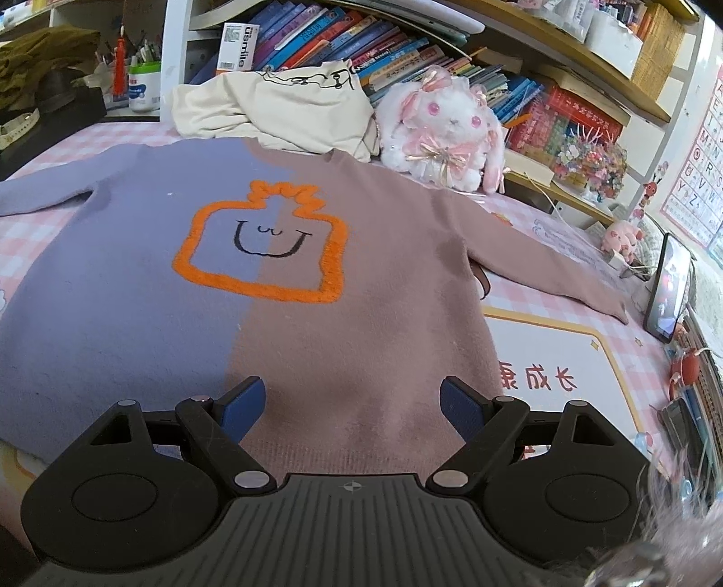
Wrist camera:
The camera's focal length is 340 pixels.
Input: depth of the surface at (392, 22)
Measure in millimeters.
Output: It's roughly 417mm from the lens.
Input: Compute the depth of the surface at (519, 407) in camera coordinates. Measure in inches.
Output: It's about 3.3in away.
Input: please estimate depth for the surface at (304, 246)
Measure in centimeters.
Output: Roughly 28.1cm.
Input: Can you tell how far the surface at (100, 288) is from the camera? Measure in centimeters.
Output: I'd estimate 19.7cm.
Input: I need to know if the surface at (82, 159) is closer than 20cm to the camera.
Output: No.
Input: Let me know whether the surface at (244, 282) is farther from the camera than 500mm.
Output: No.
